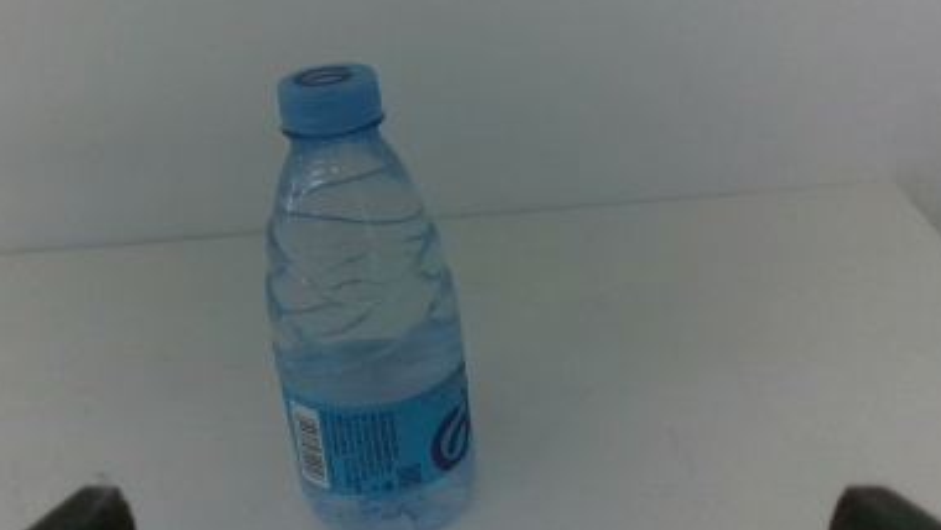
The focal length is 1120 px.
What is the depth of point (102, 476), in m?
0.449
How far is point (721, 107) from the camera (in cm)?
61.6
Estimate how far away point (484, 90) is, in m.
0.618
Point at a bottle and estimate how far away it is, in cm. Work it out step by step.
Pixel: (367, 345)
Endpoints: (270, 320), (452, 284)
Size in the image = √((452 − 270)² + (320 − 284)²) = 186 px
Actual size ≈ 6.2 cm
Distance = focal length × actual size / size in the image = 1120 × 6.2 / 186 = 37.3 cm
